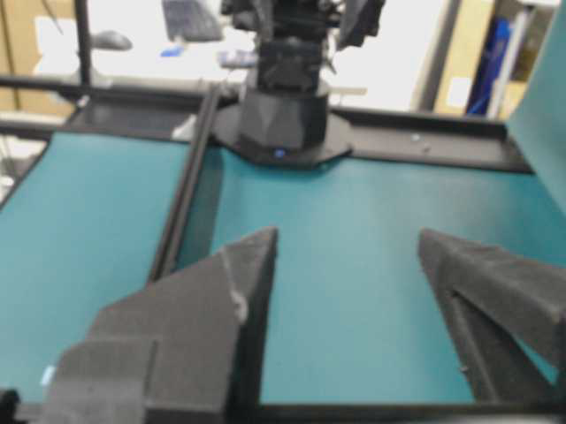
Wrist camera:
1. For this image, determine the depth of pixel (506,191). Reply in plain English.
Somewhere near 31.9 inches.
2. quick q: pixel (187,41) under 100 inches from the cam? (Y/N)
Y.
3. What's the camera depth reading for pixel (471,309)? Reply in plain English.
It's roughly 5.3 inches from the lens.
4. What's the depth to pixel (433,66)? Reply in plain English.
96.5 inches or so.
